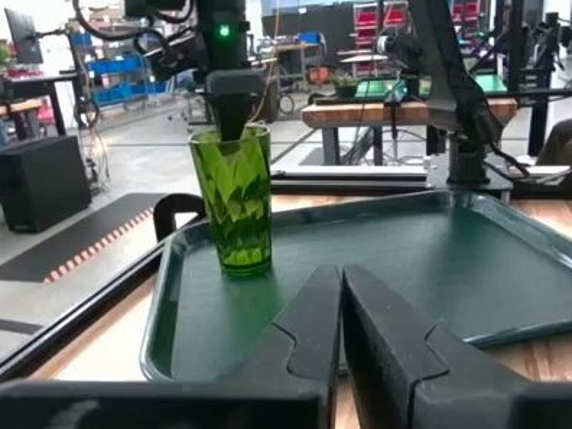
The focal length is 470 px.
Relative to the camera, pixel x=83, y=272 sits at a depth of 269.5 centimetres.
Pixel x=197, y=354 sits 41.2 centimetres from the camera.
As far as I can tell, pixel x=497, y=93 is 178.7 centimetres from the camera.
Pixel x=26, y=416 is at a depth of 3.6 centimetres.
Checking pixel x=533, y=318 against pixel x=408, y=357, the farther from the camera turns out to be pixel x=533, y=318.
Pixel x=65, y=54 is at a depth of 466.6 centimetres.
The vector from pixel x=533, y=318 to pixel x=65, y=54 has a length of 517.5 centimetres.
